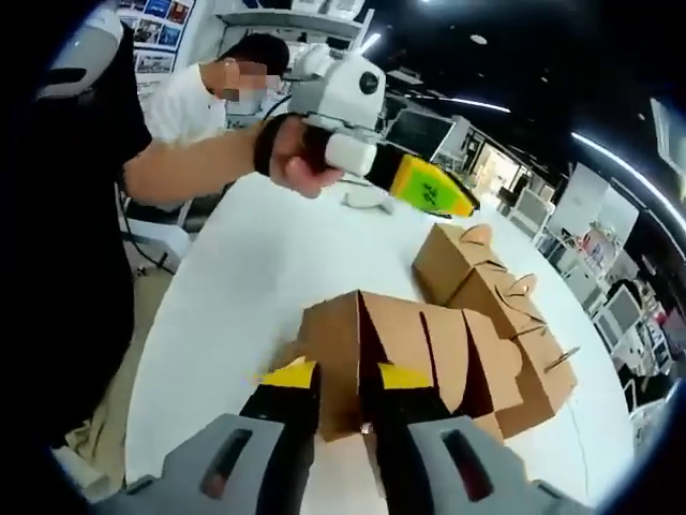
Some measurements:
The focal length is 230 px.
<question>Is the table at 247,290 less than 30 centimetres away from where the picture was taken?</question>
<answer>Yes.</answer>
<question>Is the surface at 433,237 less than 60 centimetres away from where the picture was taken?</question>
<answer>Yes.</answer>
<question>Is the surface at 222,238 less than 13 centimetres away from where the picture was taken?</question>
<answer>No.</answer>
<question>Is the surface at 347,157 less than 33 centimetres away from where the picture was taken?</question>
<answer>Yes.</answer>
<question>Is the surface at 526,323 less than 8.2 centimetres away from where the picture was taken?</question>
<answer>No.</answer>
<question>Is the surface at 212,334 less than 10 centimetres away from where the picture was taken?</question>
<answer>No.</answer>
